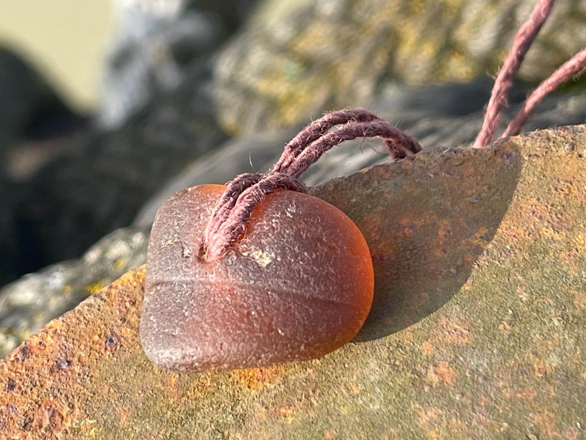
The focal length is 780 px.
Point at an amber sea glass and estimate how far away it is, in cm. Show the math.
Location: (252, 285)
Opposite edges: (143, 301), (370, 267)
Span in the image = √((370 - 143)² + (301 - 267)²) = 230 px
True span ≈ 2.3 cm
Depth = focal length × true span / span in the image = 780 × 2.3 / 230 = 7.8 cm
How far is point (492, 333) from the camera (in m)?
0.081
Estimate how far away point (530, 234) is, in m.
0.084
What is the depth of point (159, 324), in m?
0.080
